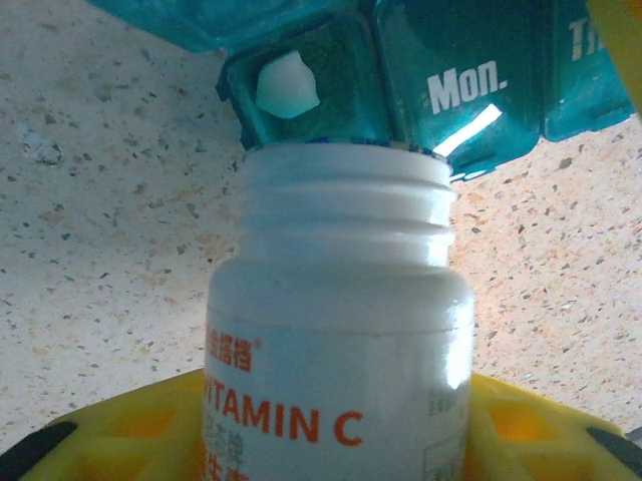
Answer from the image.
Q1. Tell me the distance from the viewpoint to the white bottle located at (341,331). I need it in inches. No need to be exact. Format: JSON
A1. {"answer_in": 2}

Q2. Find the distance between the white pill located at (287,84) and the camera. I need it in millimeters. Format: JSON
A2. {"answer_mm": 73}

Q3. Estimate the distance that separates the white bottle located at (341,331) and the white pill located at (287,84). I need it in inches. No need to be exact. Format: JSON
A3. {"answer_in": 2}

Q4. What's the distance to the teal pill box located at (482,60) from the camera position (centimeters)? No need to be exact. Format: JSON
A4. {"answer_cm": 7}

